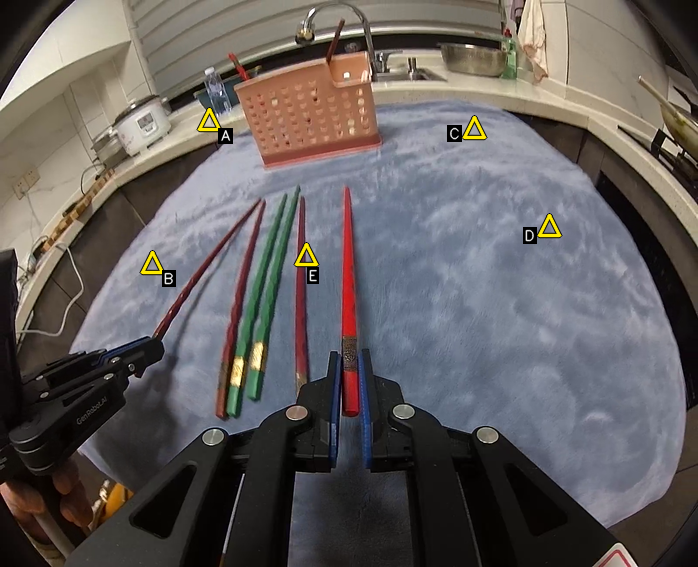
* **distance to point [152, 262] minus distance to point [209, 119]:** -417 mm.
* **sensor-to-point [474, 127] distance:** 354 mm.
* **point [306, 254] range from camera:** 226 mm.
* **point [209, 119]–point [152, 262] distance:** 732 mm.
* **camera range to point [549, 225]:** 193 mm.
